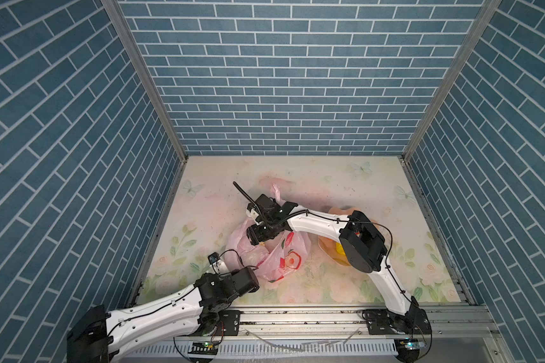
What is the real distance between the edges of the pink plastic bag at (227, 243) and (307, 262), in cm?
28.3
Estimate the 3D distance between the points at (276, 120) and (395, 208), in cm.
67.1
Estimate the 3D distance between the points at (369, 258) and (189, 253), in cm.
68.1
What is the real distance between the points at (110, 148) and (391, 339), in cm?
106.7
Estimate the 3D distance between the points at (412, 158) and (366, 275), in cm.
88.6
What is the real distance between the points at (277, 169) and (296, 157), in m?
0.125
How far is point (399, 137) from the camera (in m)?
1.183
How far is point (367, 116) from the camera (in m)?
1.079
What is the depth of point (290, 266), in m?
0.830
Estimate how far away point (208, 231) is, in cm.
96.4
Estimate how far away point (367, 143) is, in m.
1.206
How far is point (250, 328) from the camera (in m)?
0.746
